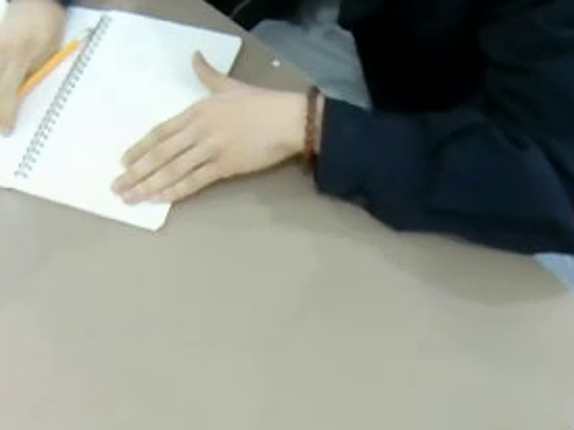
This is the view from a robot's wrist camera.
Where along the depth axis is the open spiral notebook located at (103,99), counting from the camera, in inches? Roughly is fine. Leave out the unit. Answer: 27
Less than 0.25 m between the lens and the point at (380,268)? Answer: nope
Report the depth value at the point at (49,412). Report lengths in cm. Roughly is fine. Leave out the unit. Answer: 56
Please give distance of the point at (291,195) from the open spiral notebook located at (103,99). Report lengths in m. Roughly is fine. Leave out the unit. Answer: 0.20
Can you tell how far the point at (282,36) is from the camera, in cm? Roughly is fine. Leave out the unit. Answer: 89
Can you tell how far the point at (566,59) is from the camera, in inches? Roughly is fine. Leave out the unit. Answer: 22
